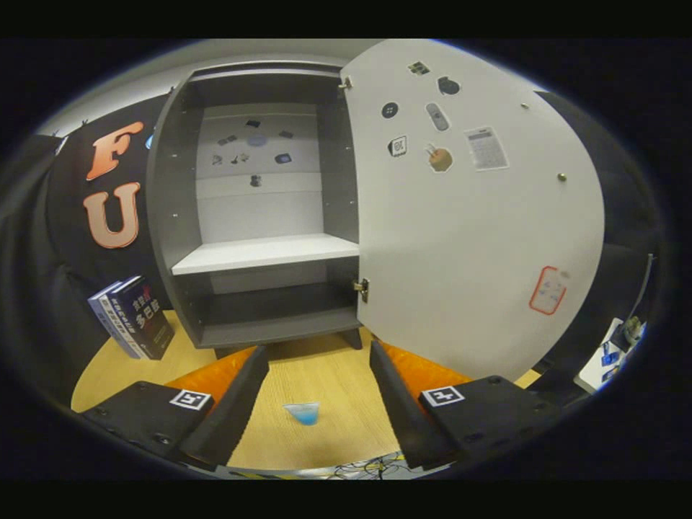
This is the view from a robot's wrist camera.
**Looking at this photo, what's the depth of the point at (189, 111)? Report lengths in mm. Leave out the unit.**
371

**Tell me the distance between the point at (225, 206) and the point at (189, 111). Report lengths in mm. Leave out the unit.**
350

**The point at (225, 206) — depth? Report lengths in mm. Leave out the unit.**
610

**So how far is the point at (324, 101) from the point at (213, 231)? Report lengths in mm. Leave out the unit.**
562

